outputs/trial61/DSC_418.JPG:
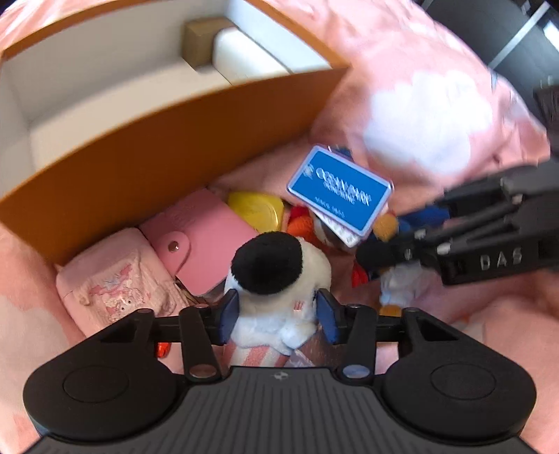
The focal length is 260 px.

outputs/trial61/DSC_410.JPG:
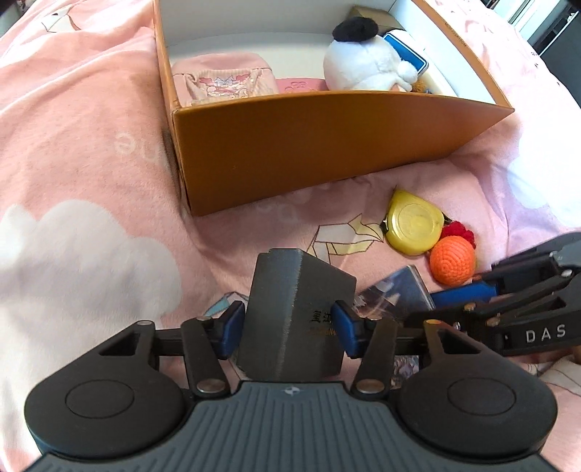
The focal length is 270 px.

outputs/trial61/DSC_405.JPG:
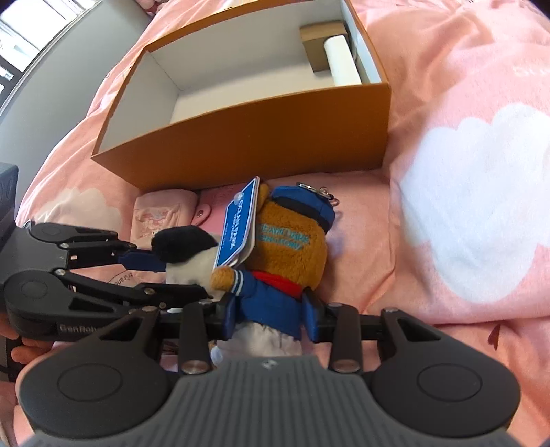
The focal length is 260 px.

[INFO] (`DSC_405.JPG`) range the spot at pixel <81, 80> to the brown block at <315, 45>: 164.8 cm.
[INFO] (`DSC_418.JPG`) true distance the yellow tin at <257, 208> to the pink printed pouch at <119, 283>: 13.5 cm.
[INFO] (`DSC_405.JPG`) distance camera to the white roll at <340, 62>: 23.3 cm.
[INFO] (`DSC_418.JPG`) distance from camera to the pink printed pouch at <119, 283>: 16.4 cm.
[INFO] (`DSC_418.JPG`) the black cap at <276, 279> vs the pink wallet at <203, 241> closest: The black cap.
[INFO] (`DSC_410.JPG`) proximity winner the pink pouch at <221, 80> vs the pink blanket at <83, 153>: The pink blanket.
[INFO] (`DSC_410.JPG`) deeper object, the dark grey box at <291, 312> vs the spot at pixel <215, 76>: The spot at pixel <215, 76>.
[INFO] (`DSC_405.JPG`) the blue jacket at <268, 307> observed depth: 12.3 cm.
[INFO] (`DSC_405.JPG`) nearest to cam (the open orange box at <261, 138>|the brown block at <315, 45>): The open orange box.
